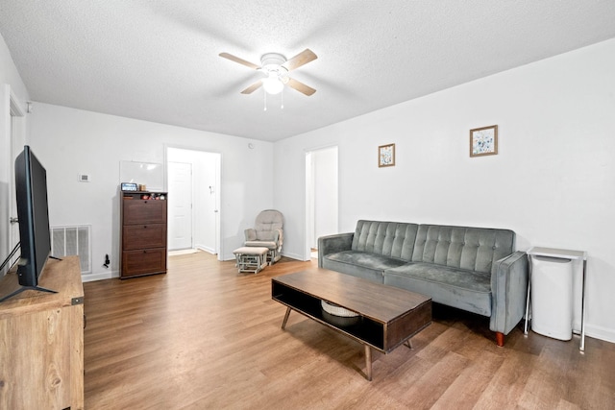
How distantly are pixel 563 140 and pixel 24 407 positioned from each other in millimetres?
4195

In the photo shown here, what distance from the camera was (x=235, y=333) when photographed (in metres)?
2.36

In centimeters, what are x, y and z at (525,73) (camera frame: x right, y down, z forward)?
(212, -128, 264)

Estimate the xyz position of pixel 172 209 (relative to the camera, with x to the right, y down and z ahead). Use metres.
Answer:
(-3.16, 0.11, 6.35)

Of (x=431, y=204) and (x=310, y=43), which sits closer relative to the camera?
(x=310, y=43)

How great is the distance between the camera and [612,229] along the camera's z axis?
2.24m

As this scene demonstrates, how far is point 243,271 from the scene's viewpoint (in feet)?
14.4

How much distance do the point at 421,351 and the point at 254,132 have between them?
173 inches

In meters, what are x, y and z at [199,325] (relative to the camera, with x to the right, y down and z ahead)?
(-1.00, 1.12, 2.51)

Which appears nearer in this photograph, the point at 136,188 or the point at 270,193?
the point at 136,188

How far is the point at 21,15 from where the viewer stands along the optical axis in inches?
75.9

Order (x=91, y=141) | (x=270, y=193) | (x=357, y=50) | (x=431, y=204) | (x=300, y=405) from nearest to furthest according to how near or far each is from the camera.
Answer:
(x=300, y=405) → (x=357, y=50) → (x=431, y=204) → (x=91, y=141) → (x=270, y=193)

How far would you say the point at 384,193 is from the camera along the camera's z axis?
389 centimetres

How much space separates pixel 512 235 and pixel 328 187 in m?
4.23

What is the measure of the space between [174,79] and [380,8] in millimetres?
2184

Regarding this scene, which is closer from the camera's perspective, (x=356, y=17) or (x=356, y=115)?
(x=356, y=17)

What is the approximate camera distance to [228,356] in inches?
79.5

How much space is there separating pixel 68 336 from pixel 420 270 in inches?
108

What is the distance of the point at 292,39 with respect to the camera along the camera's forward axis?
2.19 m

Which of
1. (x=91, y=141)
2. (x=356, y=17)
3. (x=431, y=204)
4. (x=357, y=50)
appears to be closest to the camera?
(x=356, y=17)

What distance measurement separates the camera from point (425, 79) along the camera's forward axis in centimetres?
293

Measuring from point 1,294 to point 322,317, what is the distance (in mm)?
1934

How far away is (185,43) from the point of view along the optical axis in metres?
2.25
